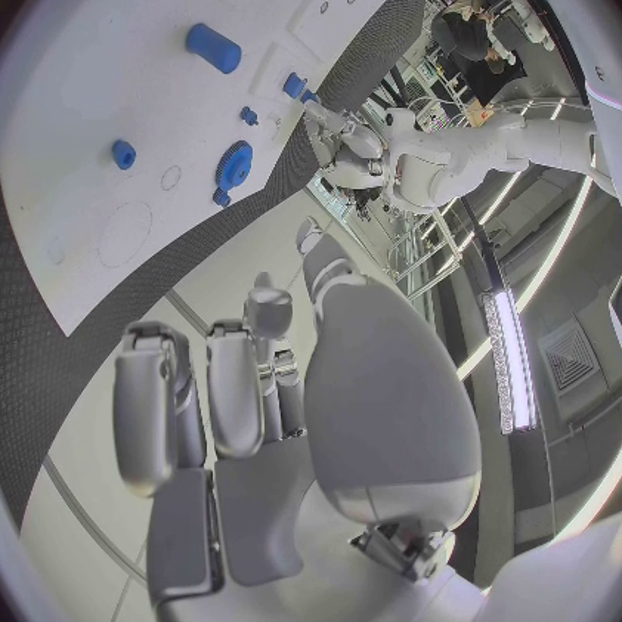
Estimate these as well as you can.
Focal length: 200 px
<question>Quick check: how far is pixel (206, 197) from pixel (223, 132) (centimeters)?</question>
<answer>8.5 centimeters</answer>
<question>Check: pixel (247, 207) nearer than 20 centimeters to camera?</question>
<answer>nope</answer>
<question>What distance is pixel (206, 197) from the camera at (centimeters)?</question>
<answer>24.3 centimeters</answer>
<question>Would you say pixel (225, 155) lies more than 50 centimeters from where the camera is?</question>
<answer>nope</answer>
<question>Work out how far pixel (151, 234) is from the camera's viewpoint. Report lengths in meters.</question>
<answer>0.183 meters</answer>
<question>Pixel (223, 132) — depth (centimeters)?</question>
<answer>18.2 centimeters</answer>
